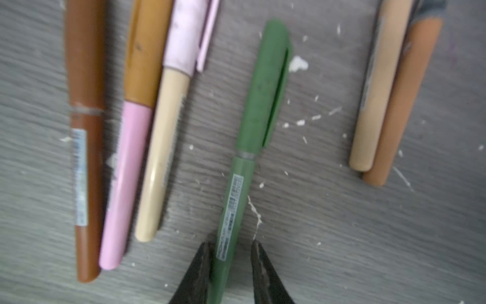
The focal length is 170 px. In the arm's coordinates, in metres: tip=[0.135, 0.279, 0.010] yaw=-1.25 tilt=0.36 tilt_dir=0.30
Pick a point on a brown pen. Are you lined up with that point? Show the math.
Brown pen: pixel (84, 132)
Going straight down, the gripper lands at: (231, 250)
Gap right in the picture ≈ -0.066 m
Gap up in the picture ≈ 0.061 m
Picture right, in the arm's axes = (cos(yaw), sin(yaw)) = (cos(-1.25), sin(-1.25)) = (0.315, -0.949)
Picture up, in the arm's axes = (-sin(yaw), cos(yaw)) = (0.949, 0.315)
Move = gap right × picture right + gap up × picture up = -0.066 × (0.315, -0.949) + 0.061 × (0.949, 0.315) = (0.037, 0.082) m
Goal = tip + move = (0.135, 0.279) + (0.037, 0.082) = (0.172, 0.361) m
Length of the move = √(0.037² + 0.082²) = 0.090 m
Lined up (within 0.02 m)? 0.090 ≥ 0.02, so no
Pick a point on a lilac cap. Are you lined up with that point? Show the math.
Lilac cap: pixel (184, 39)
Going straight down, the gripper lands at: (231, 250)
Gap right in the picture ≈ -0.020 m
Gap up in the picture ≈ 0.098 m
Picture right, in the arm's axes = (cos(yaw), sin(yaw)) = (cos(-1.25), sin(-1.25)) = (0.315, -0.949)
Picture up, in the arm's axes = (-sin(yaw), cos(yaw)) = (0.949, 0.315)
Move = gap right × picture right + gap up × picture up = -0.020 × (0.315, -0.949) + 0.098 × (0.949, 0.315) = (0.087, 0.050) m
Goal = tip + move = (0.135, 0.279) + (0.087, 0.050) = (0.222, 0.329) m
Length of the move = √(0.087² + 0.050²) = 0.100 m
Lined up (within 0.02 m)? 0.100 ≥ 0.02, so no
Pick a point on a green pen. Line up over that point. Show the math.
Green pen: pixel (231, 200)
Going straight down, the gripper lands at: (231, 250)
Gap right in the picture ≈ 0.000 m
Gap up in the picture ≈ 0.029 m
Picture right, in the arm's axes = (cos(yaw), sin(yaw)) = (cos(-1.25), sin(-1.25)) = (0.315, -0.949)
Picture up, in the arm's axes = (-sin(yaw), cos(yaw)) = (0.949, 0.315)
Move = gap right × picture right + gap up × picture up = 0.000 × (0.315, -0.949) + 0.029 × (0.949, 0.315) = (0.028, 0.009) m
Goal = tip + move = (0.135, 0.279) + (0.028, 0.009) = (0.163, 0.288) m
Length of the move = √(0.028² + 0.009²) = 0.029 m
Already lined up (within 0.02 m)? 0.029 ≥ 0.02, so no
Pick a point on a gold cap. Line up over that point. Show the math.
Gold cap: pixel (147, 52)
Going straight down, the gripper lands at: (231, 250)
Gap right in the picture ≈ -0.036 m
Gap up in the picture ≈ 0.093 m
Picture right, in the arm's axes = (cos(yaw), sin(yaw)) = (cos(-1.25), sin(-1.25)) = (0.315, -0.949)
Picture up, in the arm's axes = (-sin(yaw), cos(yaw)) = (0.949, 0.315)
Move = gap right × picture right + gap up × picture up = -0.036 × (0.315, -0.949) + 0.093 × (0.949, 0.315) = (0.077, 0.063) m
Goal = tip + move = (0.135, 0.279) + (0.077, 0.063) = (0.212, 0.342) m
Length of the move = √(0.077² + 0.063²) = 0.099 m
Already lined up (within 0.02 m)? 0.099 ≥ 0.02, so no
